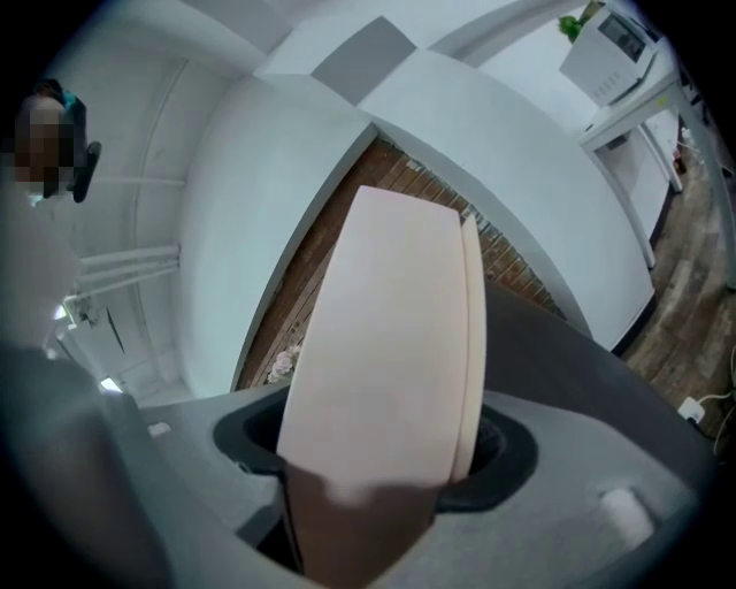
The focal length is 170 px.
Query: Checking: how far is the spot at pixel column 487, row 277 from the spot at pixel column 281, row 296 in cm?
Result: 115.7 cm
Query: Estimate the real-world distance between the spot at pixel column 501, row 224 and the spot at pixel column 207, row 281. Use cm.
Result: 198.4 cm
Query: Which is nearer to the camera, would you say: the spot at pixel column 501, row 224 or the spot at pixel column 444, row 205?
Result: the spot at pixel column 501, row 224
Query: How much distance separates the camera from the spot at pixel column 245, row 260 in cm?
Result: 92.4 cm
